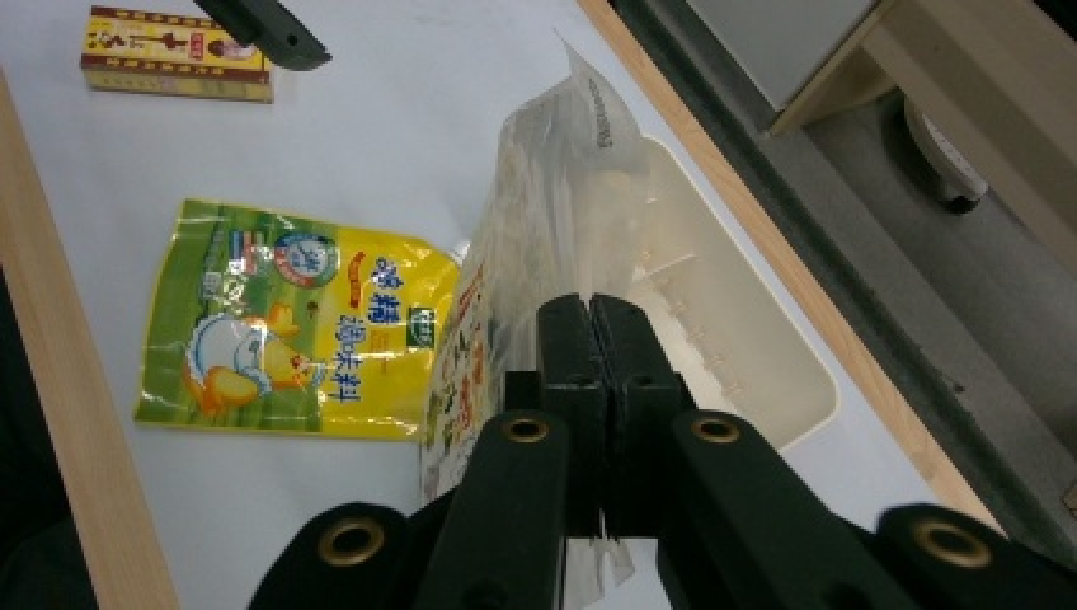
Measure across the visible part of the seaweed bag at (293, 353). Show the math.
Physical span ~ 14.2 cm
Opposite edges: (279, 432), (317, 221)
Apparent span = sqrt((317 - 279)**2 + (432 - 221)**2) = 214 px
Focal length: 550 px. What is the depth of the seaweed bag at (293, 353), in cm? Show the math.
Distance from the camera = focal length * physical span / apparent span = 550 * 14.2 / 214 = 36.5 cm
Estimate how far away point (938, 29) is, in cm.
116.0
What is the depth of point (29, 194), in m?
0.357
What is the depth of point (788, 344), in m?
0.372
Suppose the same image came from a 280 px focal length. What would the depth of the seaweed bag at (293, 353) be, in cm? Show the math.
Distance from the camera = focal length * physical span / apparent span = 280 * 14.2 / 214 = 18.6 cm
